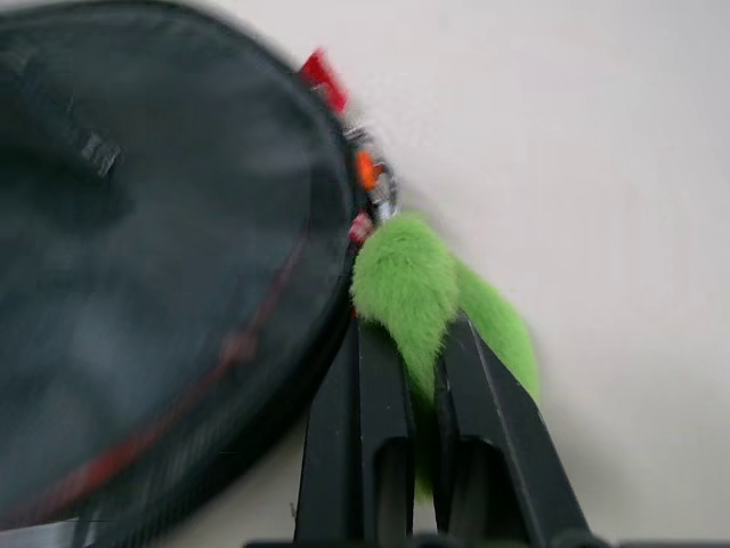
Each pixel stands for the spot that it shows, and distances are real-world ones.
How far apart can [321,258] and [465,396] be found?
56mm

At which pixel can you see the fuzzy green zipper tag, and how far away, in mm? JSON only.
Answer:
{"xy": [429, 291], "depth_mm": 76}

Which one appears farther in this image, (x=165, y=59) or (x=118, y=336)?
(x=165, y=59)

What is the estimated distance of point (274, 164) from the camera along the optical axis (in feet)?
0.421

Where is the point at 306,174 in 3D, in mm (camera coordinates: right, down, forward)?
(-15, -28, 126)

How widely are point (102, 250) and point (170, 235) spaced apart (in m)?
0.018

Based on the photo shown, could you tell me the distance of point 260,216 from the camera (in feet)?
0.390

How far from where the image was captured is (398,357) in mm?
70

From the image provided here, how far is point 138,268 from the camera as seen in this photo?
0.111m

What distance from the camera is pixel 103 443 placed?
0.091 metres

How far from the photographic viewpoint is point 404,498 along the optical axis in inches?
2.52

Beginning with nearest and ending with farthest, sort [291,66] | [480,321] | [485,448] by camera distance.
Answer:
[485,448] → [480,321] → [291,66]

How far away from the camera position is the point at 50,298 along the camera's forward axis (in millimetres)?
109

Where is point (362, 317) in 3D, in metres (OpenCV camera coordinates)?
(0.001, 0.008, 0.079)

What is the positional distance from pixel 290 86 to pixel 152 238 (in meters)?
0.065

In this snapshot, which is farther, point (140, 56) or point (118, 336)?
point (140, 56)

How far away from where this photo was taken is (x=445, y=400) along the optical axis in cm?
6.6

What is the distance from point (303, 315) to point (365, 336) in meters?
0.032
